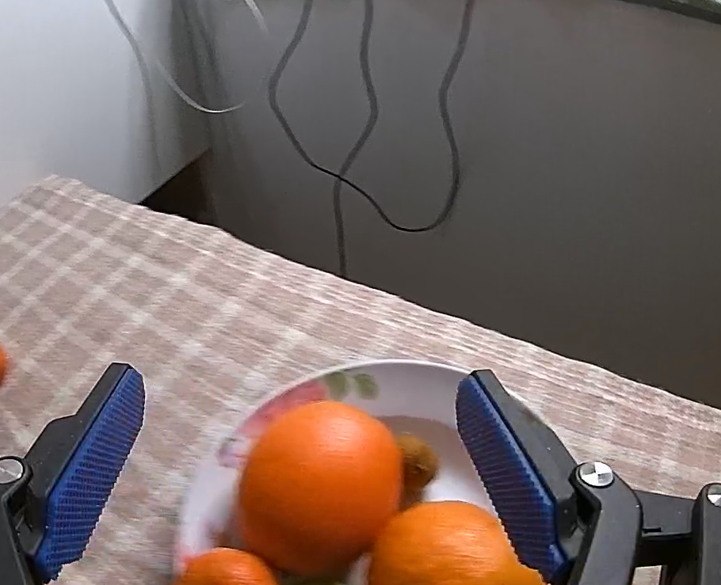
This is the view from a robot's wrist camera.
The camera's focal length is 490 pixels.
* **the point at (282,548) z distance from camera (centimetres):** 16.4
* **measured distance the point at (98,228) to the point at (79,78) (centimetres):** 22.9
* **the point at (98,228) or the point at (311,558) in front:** point at (311,558)
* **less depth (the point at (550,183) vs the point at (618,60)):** point at (618,60)
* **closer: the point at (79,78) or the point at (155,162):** point at (79,78)
